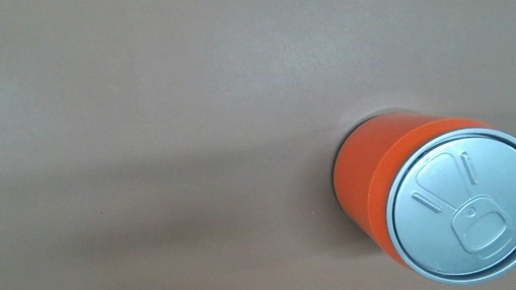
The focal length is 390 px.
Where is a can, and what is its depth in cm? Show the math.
Pixel: (450, 193)
Endpoints: (404, 264), (476, 121)
Size in pixels = sqrt((476 - 404)**2 + (264 - 121)**2) = 160 px
True size ~ 16.1 cm
Depth = focal length * true size / size in pixels = 390 * 16.1 / 160 = 39.2 cm
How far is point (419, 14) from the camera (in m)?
0.546
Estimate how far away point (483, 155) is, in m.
0.383
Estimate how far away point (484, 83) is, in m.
0.564
